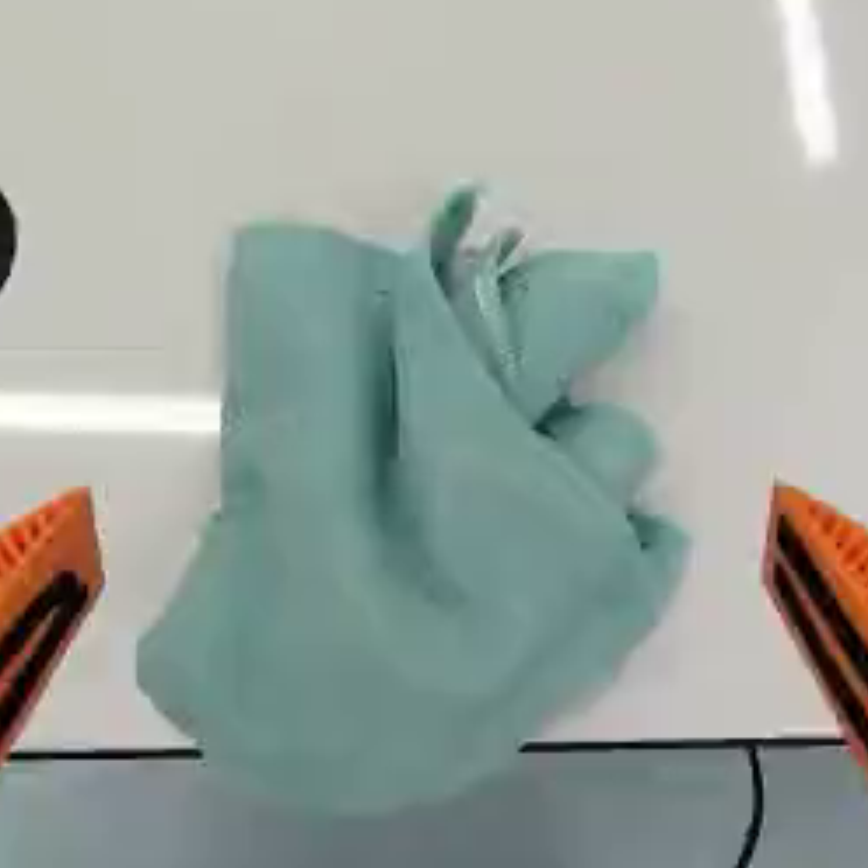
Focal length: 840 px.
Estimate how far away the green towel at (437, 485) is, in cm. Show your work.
Physical size ≈ 19.1 cm
Endpoints: (362, 812), (496, 236)
Size in pixels = √((496 - 362)² + (812 - 236)²) = 591 px
Depth = focal length × physical size / size in pixels = 840 × 19.1 / 591 = 27.1 cm
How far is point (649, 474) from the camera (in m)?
0.30
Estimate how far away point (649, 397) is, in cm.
31.4
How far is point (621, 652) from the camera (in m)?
0.26
